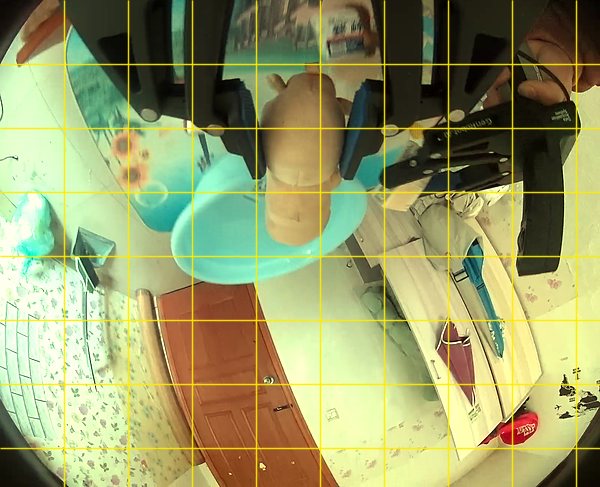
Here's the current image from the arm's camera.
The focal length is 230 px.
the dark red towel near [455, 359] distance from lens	69 centimetres
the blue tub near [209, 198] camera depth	18 centimetres
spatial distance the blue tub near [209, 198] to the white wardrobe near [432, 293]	101 centimetres
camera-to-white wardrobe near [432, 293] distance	89 centimetres
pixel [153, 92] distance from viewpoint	5 centimetres
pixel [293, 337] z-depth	147 centimetres
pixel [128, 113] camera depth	15 centimetres
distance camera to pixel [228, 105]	7 centimetres
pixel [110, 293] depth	111 centimetres
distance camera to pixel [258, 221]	36 centimetres
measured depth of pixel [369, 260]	112 centimetres
